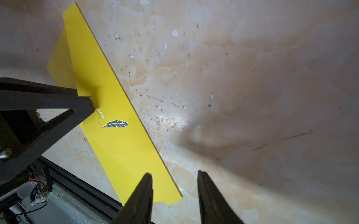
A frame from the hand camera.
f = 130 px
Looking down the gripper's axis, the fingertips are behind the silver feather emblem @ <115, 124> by 2.4 in.
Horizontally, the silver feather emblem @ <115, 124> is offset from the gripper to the left.
